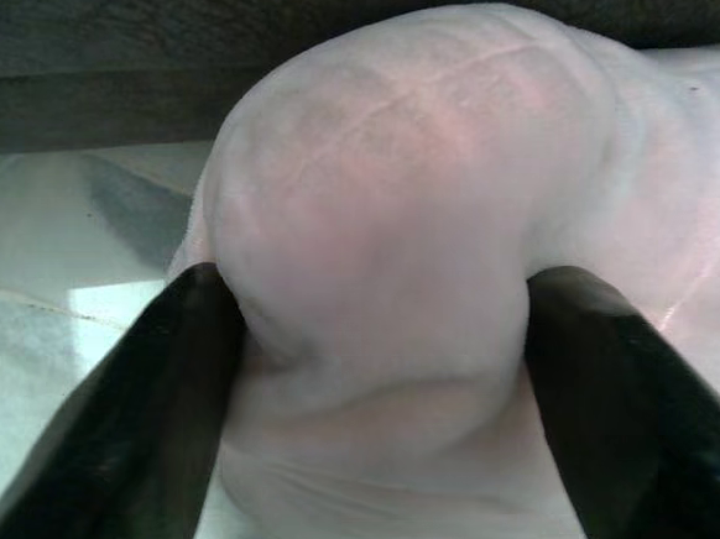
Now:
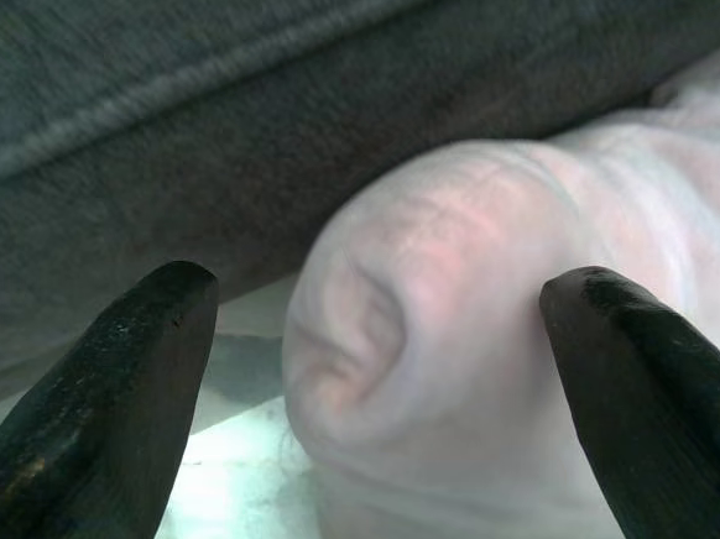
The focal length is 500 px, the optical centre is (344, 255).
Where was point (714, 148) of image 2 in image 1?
out of view
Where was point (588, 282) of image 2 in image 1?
on the gripper
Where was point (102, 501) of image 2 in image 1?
on the gripper
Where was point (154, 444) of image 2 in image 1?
on the gripper
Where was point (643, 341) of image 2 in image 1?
on the gripper
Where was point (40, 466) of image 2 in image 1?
on the gripper
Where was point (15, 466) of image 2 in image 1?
on the gripper
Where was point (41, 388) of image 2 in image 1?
on the gripper
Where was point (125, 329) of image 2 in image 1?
on the gripper
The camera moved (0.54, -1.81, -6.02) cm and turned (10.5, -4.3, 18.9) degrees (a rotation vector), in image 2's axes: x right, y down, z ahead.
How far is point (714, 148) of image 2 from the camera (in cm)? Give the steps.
Same point in image 1: out of view, so can't triangulate
Depth by eye: about 15.8 cm
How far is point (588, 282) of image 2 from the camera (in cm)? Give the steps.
Same point in image 1: it moves with the camera, so can't triangulate
Depth by eye: about 8.8 cm
